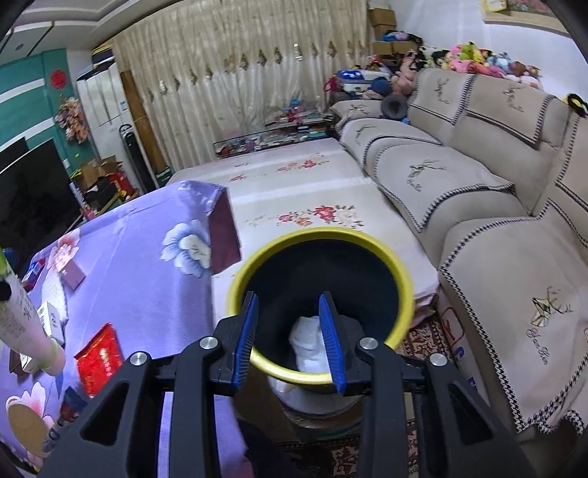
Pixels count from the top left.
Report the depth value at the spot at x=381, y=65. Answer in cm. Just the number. 182
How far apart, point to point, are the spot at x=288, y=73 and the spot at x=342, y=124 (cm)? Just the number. 108
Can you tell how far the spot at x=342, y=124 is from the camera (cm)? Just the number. 176
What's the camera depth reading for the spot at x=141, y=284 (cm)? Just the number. 26
